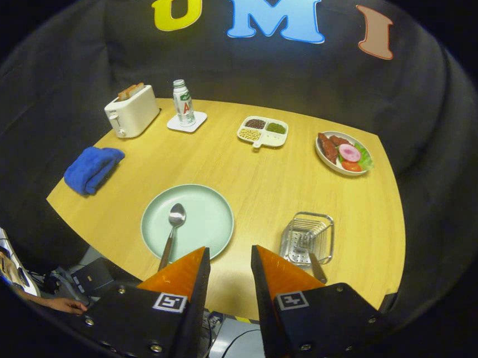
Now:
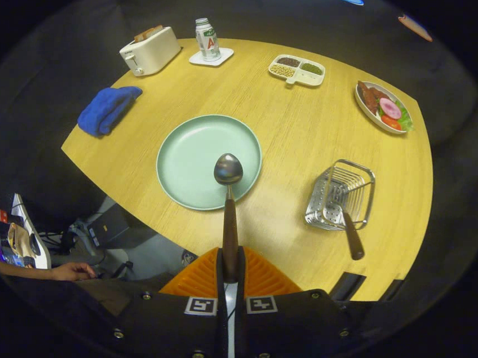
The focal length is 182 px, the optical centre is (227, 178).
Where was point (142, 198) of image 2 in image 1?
[129, 254]
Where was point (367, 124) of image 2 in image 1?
[328, 174]
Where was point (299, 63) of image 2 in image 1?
[265, 124]
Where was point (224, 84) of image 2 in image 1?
[198, 150]
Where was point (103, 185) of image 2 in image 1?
[90, 239]
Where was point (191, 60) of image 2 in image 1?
[169, 125]
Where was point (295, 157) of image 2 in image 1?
[264, 215]
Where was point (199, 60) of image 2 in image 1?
[176, 126]
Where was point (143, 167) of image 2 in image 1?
[128, 228]
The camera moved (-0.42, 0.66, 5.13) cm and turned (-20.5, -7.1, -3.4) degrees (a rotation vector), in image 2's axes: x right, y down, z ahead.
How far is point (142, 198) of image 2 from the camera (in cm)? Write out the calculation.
Same point in image 1: (129, 254)
Lens distortion: too large to triangulate
Estimated depth ~ 34.2 cm
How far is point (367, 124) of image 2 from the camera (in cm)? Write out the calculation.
Same point in image 1: (328, 174)
Lens distortion: too large to triangulate
Estimated depth ~ 33.0 cm
